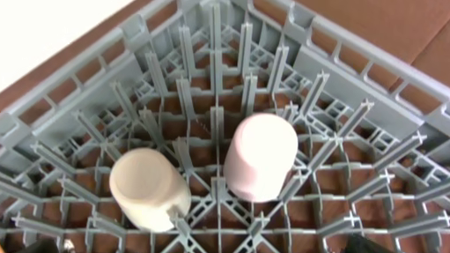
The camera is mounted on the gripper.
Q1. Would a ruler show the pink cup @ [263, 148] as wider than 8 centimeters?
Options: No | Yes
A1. No

